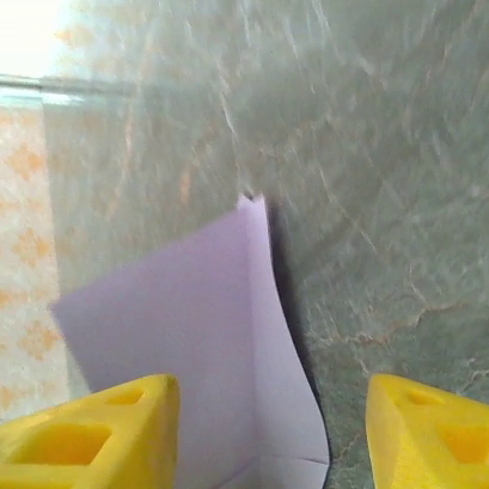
(1) In a straight line, how far is the paper at [184, 346] from the fingertips? Write numbers in words.
Solution: Eight centimetres.
